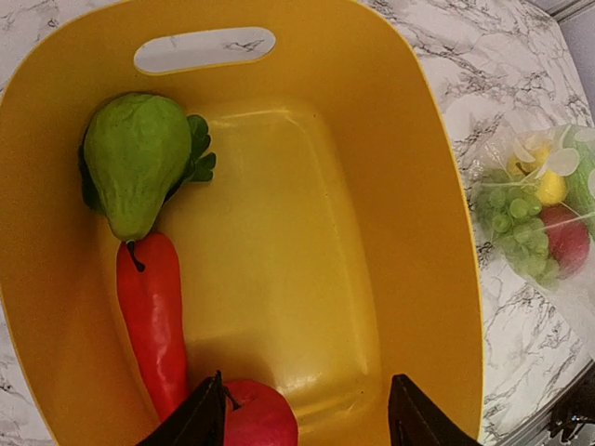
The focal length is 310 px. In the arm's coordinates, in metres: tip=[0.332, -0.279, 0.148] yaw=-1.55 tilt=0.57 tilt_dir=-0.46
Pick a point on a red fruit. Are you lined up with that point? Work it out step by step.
Red fruit: pixel (263, 422)
Going straight down, the gripper lands at: (254, 315)
Error right in the image ≈ -0.005 m (measured in the arm's xy plane; from this camera angle, the point appears right of the landing spot)
Error up in the image ≈ -0.055 m
Image right, in the arm's axes = (cos(yaw), sin(yaw)) = (cos(-1.55), sin(-1.55)) = (0.021, -1.000)
Image up, in the arm's axes = (-sin(yaw), cos(yaw)) = (1.000, 0.021)
Move = error right × image right + error up × image up = -0.005 × (0.021, -1.000) + (-0.055) × (1.000, 0.021) = (-0.055, 0.004) m
Target = tip + move = (0.332, -0.279) + (-0.055, 0.004) = (0.277, -0.275) m
Length of the move = √((-0.055)² + 0.004²) = 0.055 m
Lined up (within 0.02 m)? 0.055 ≥ 0.02, so no
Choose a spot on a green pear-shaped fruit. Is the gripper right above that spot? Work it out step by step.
Green pear-shaped fruit: pixel (137, 148)
Going straight down, the gripper lands at: (254, 315)
Error right in the image ≈ -0.071 m
Error up in the image ≈ 0.102 m
Image right, in the arm's axes = (cos(yaw), sin(yaw)) = (cos(-1.55), sin(-1.55)) = (0.021, -1.000)
Image up, in the arm's axes = (-sin(yaw), cos(yaw)) = (1.000, 0.021)
Move = error right × image right + error up × image up = -0.071 × (0.021, -1.000) + 0.102 × (1.000, 0.021) = (0.101, 0.073) m
Target = tip + move = (0.332, -0.279) + (0.101, 0.073) = (0.433, -0.206) m
Length of the move = √(0.101² + 0.073²) = 0.125 m
Lined up (within 0.02 m)? 0.125 ≥ 0.02, so no
